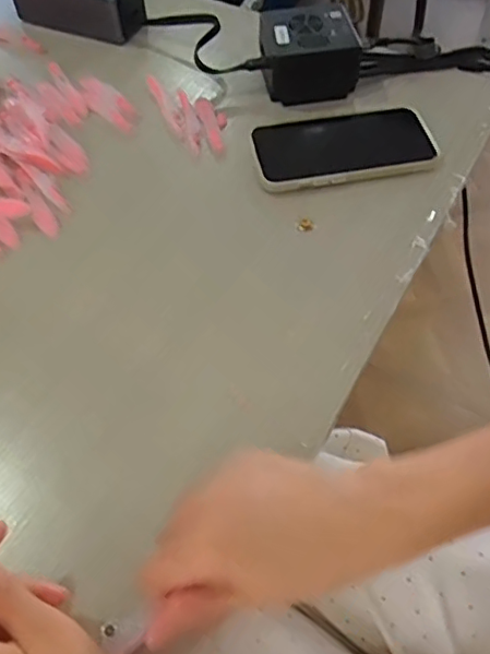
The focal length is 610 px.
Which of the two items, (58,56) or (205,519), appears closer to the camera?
(205,519)

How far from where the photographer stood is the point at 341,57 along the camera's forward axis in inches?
19.41

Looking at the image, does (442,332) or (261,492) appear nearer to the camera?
(261,492)

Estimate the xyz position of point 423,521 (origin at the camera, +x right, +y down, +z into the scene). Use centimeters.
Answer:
(8.5, 9.2, 29.1)

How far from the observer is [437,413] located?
120.5 centimetres

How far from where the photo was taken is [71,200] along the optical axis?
0.477 metres

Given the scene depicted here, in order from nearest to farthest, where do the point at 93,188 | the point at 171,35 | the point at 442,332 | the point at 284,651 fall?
the point at 284,651
the point at 93,188
the point at 171,35
the point at 442,332

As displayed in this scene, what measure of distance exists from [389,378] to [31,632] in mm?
1029

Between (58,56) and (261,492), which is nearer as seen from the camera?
(261,492)

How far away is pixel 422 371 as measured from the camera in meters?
1.217

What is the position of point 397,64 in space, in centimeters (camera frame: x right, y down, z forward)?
(13.5, -23.1, 54.2)

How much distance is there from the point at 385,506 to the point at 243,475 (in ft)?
0.223

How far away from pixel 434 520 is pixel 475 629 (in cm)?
16.8

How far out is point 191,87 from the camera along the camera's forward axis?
53.2 cm

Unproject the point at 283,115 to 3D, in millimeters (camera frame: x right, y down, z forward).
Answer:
(33, -181, 524)

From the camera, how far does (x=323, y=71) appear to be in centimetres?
50.5

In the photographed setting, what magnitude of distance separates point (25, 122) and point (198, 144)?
14.6 cm

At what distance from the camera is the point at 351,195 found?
46.2 cm

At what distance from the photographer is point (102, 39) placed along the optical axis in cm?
58.7

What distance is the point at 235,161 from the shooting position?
1.587 feet

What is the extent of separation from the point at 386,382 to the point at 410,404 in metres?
0.063

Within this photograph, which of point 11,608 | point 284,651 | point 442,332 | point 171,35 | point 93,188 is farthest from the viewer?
point 442,332

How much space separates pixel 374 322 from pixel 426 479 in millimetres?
147
